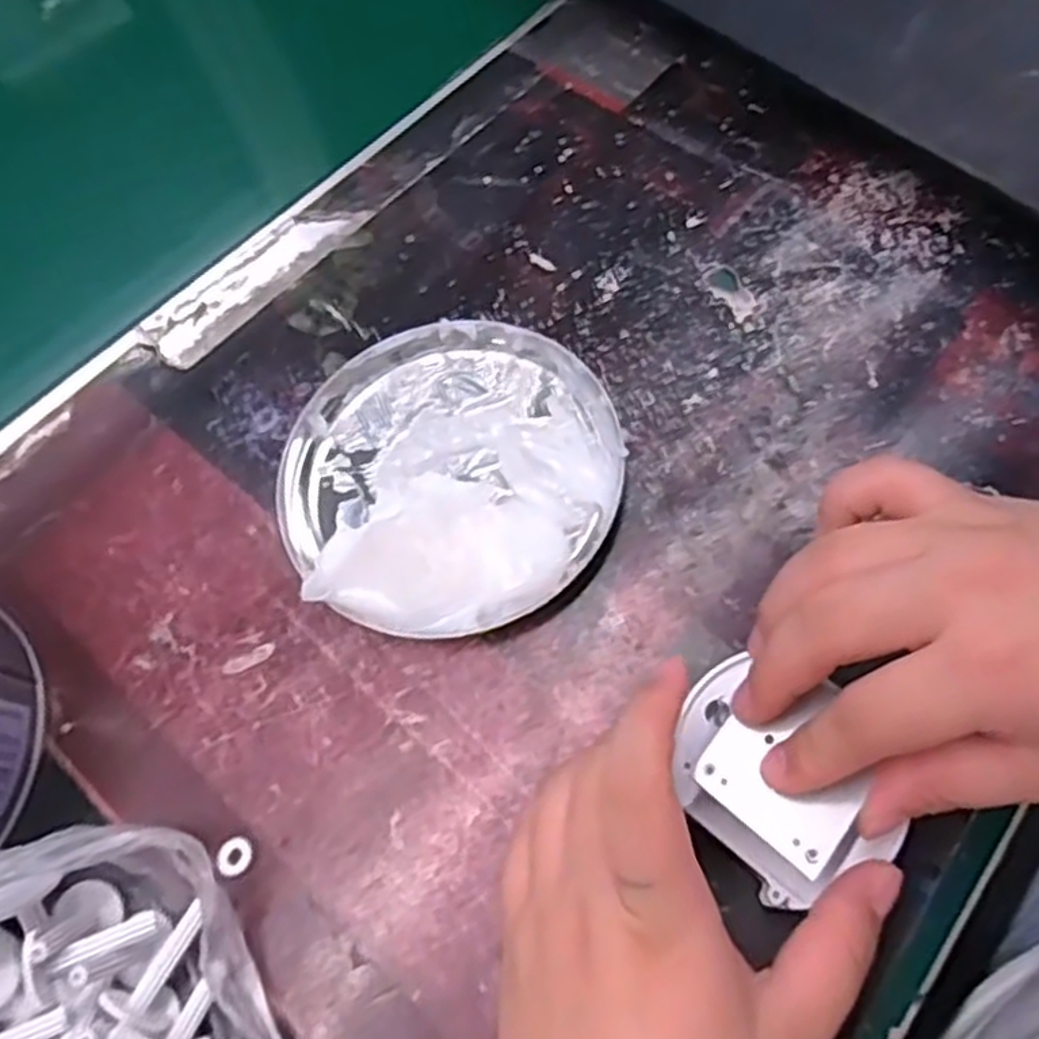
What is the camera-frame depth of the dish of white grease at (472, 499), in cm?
32.6
